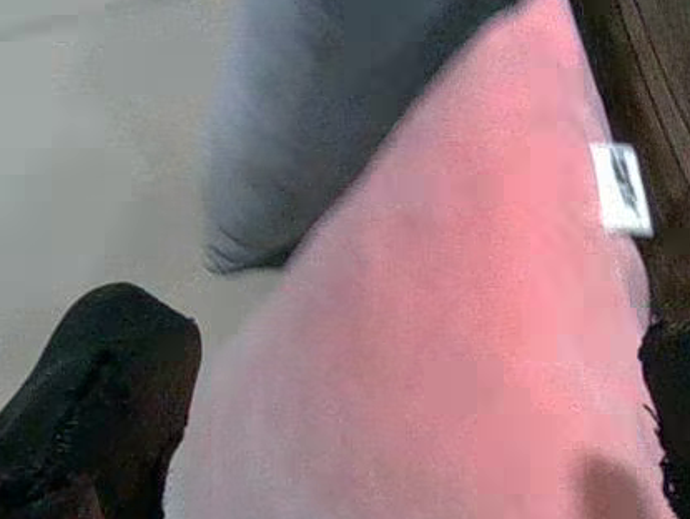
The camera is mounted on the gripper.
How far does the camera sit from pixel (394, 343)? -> It's roughly 19.9 centimeters from the lens.
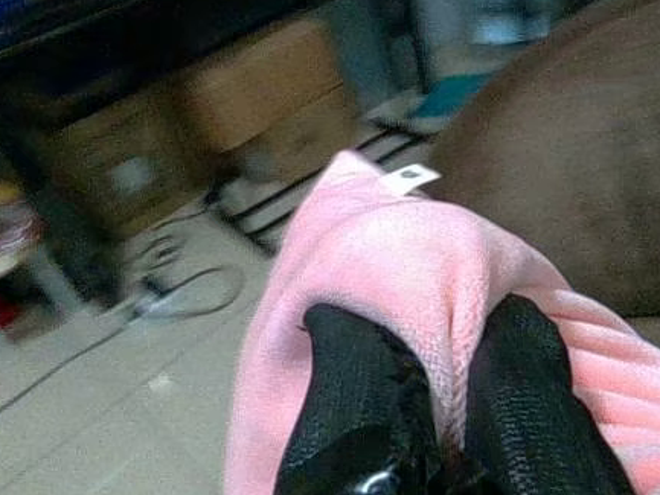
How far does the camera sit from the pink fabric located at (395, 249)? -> It's roughly 8.2 centimeters from the lens.
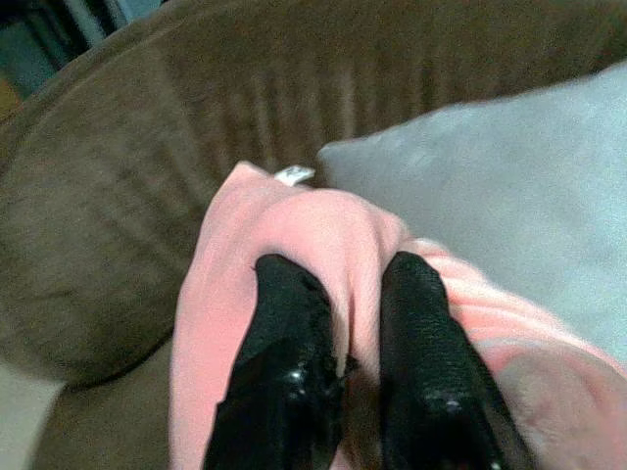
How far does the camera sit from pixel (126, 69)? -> It's roughly 49.9 centimeters from the lens.
